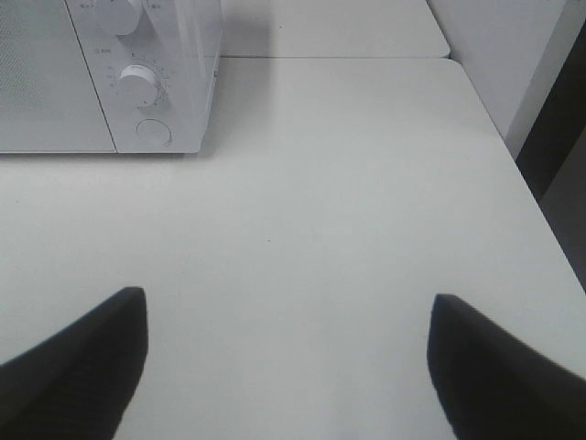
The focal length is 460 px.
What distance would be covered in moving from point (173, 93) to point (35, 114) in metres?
0.146

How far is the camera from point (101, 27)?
16.04 inches

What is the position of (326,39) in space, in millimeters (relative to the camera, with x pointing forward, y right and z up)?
(722, 51, 257)

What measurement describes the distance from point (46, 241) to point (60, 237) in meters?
0.013

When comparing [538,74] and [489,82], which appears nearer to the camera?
[538,74]

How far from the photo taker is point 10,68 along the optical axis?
43.4cm

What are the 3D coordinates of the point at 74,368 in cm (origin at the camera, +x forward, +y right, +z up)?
(8.5, -4.0, -3.0)

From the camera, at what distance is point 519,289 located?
1.337 ft

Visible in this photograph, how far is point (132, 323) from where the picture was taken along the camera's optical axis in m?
0.106

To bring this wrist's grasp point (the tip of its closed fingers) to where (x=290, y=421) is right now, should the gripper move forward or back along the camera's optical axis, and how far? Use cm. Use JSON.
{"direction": "forward", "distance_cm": 21.3}

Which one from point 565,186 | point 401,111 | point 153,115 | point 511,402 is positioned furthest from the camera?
point 565,186

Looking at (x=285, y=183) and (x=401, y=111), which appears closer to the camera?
(x=285, y=183)

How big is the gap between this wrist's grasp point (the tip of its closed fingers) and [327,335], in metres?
0.269

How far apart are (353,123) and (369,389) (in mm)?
333

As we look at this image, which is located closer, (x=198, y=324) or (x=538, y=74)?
(x=198, y=324)

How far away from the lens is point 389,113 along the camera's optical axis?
59.1cm

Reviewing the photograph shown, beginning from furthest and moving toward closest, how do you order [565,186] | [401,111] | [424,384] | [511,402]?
[565,186] → [401,111] → [424,384] → [511,402]

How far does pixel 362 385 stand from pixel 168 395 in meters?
0.145

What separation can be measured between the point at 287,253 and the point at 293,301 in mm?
52

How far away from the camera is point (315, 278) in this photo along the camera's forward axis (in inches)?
16.27

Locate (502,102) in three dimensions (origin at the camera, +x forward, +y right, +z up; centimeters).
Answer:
(56.9, 25.7, 12.5)

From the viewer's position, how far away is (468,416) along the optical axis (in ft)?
0.378

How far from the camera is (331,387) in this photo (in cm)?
34.5

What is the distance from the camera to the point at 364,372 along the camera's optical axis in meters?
0.353

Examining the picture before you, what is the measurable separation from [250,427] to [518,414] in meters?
0.274

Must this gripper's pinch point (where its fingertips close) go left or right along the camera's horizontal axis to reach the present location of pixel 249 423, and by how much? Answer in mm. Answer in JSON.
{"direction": "left", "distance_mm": 36}

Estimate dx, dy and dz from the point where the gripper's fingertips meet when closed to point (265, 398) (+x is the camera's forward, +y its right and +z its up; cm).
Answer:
(22.4, -2.5, -10.5)
